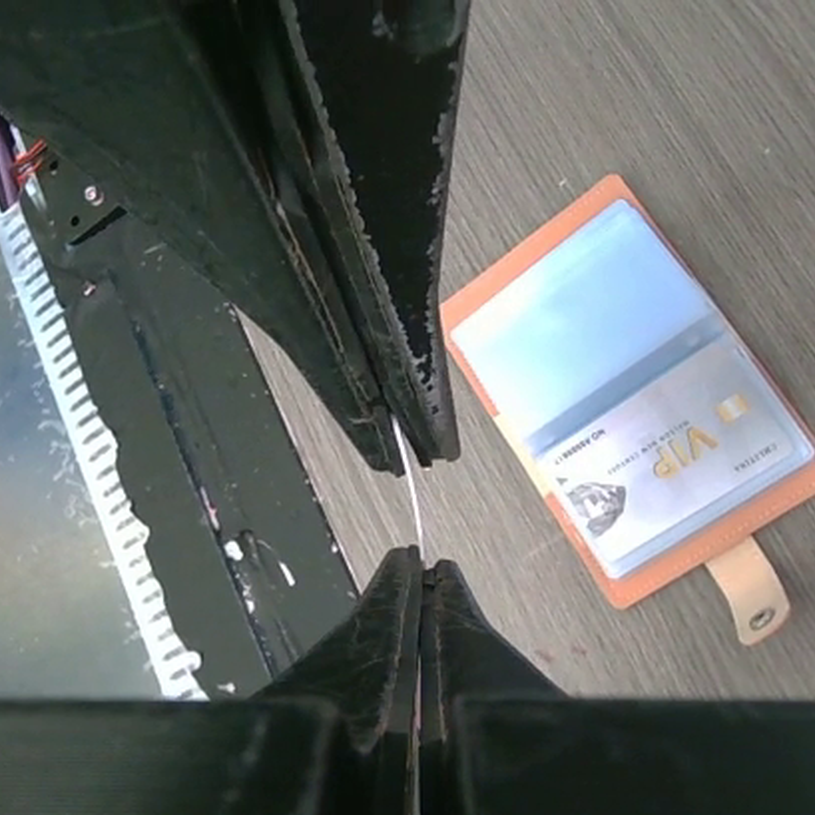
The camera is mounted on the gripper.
<question>In camera-relative terms, what left/right, up/down and forward/back movement carries the VIP card at pixel [682, 459] to the position of the card holder at pixel [576, 345]? Report lengths in millimetres. A rough figure will do.</question>
<answer>40 mm left, 49 mm up and 18 mm forward</answer>
<question>Is the card holder at pixel [576, 345] narrow enough to fit in a gripper that opens to 60 mm? (yes/no)</question>
<answer>no</answer>
